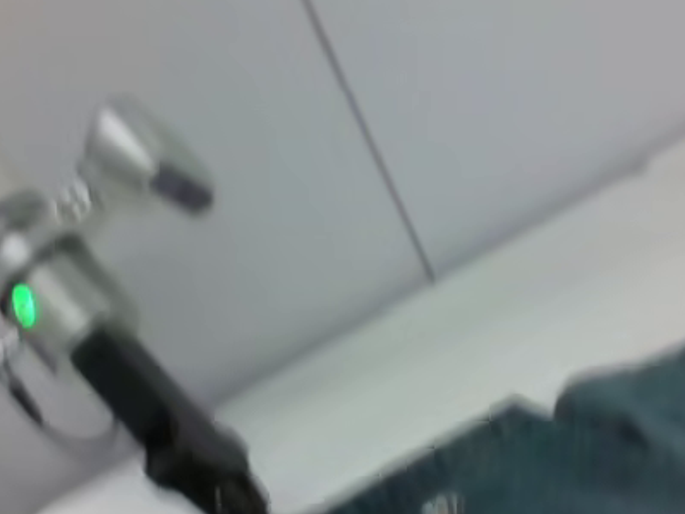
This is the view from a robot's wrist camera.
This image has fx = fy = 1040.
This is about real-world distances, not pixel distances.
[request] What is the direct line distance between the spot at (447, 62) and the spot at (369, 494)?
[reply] I'd say 455 mm.
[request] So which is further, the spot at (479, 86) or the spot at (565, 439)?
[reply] I think the spot at (479, 86).
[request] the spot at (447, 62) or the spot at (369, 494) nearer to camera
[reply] Closer: the spot at (369, 494)
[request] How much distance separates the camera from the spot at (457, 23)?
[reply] 879 mm.
